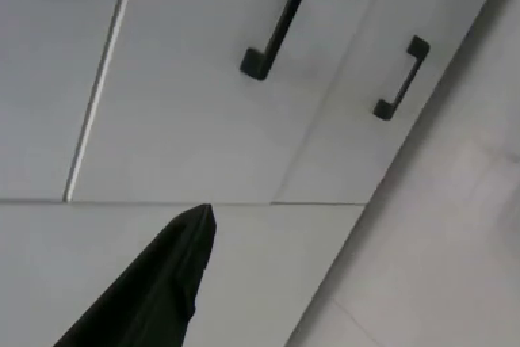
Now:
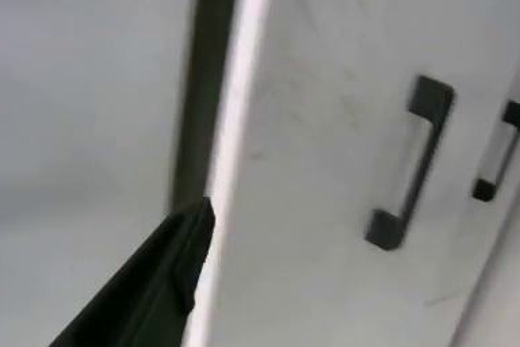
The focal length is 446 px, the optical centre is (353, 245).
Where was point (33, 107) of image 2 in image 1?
out of view
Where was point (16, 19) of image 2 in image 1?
out of view
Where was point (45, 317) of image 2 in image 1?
out of view
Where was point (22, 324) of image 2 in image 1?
out of view
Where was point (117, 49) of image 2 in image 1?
out of view
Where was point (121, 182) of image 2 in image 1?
out of view
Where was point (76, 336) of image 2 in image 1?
on the gripper
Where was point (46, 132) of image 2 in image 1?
out of view
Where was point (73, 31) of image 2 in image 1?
out of view
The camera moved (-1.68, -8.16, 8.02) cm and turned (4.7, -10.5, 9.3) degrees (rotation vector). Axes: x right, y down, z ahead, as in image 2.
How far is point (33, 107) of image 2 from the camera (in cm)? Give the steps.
In image 1: out of view, so can't triangulate
Depth by eye: about 18.4 cm
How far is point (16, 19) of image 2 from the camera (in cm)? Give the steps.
In image 1: out of view, so can't triangulate
Depth by eye: about 16.8 cm
